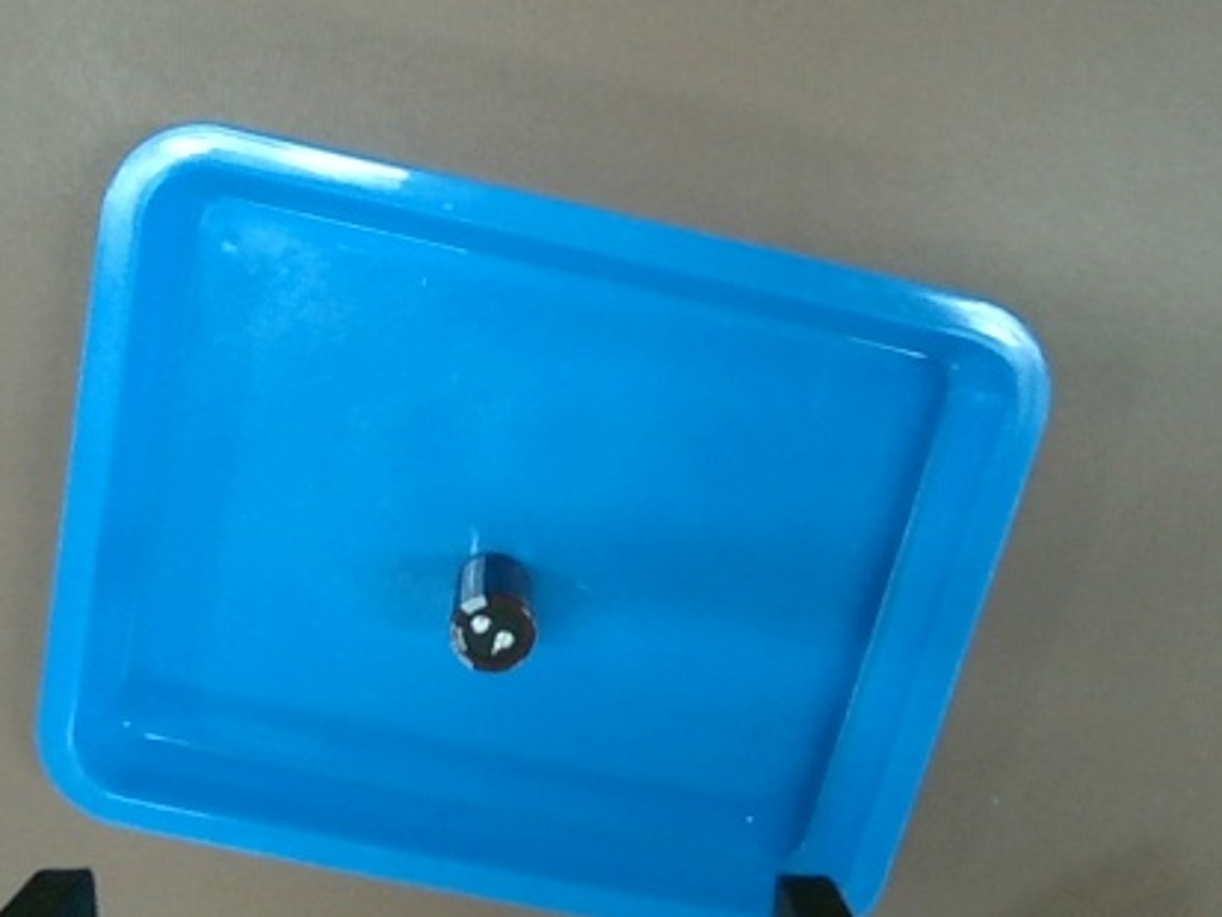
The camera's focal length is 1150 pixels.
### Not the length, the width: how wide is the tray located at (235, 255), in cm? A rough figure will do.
I'd say 33 cm.

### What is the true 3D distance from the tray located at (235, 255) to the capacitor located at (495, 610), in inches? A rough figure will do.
approx 6 in

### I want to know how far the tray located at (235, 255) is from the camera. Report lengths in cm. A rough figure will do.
Approximately 41 cm.

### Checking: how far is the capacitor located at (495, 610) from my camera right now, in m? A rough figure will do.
0.40 m or so.

